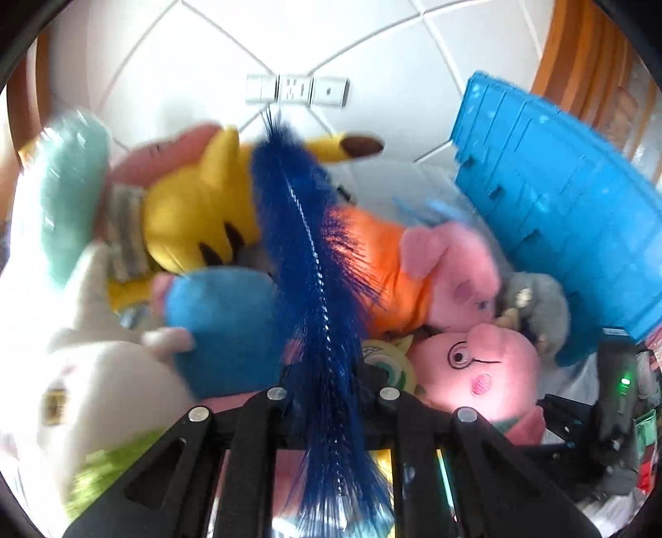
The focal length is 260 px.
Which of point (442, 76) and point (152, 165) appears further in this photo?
point (442, 76)

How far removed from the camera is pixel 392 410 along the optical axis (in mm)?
71

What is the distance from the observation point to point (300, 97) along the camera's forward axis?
491mm

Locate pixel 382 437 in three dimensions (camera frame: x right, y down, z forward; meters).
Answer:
(0.015, 0.047, 0.066)

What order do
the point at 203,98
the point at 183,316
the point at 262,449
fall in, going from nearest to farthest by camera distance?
the point at 262,449, the point at 183,316, the point at 203,98

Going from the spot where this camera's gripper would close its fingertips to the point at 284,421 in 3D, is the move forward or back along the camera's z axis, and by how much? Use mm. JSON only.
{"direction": "back", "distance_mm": 58}

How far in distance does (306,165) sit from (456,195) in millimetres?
490

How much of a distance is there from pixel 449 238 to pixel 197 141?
25.9cm

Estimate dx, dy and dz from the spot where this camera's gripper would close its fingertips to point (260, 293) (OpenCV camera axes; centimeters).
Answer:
(-4.5, -2.7, 2.8)

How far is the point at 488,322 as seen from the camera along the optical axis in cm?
21.5

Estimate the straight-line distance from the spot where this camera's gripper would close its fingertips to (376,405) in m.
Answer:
0.056

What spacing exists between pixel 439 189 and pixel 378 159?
0.154m

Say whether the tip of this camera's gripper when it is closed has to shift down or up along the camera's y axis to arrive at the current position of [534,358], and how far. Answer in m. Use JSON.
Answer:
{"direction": "down", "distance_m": 0.032}

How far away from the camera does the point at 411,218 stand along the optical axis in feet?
1.340

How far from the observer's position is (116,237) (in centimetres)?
16.9

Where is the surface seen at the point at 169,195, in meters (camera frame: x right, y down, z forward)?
(-0.142, -0.075, 0.183)

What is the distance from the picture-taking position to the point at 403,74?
0.468 metres

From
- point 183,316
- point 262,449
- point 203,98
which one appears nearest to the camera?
point 262,449

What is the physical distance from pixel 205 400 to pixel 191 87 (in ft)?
2.122

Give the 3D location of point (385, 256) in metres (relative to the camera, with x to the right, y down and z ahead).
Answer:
(0.043, -0.020, 0.205)

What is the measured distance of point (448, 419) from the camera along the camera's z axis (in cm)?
6.6

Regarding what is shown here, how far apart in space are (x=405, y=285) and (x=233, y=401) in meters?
0.151

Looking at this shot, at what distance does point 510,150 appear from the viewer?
31.8 cm

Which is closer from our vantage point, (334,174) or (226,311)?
(226,311)

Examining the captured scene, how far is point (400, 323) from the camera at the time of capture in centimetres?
20.8

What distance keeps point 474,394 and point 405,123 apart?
0.674m

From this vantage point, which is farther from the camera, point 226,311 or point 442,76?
point 442,76
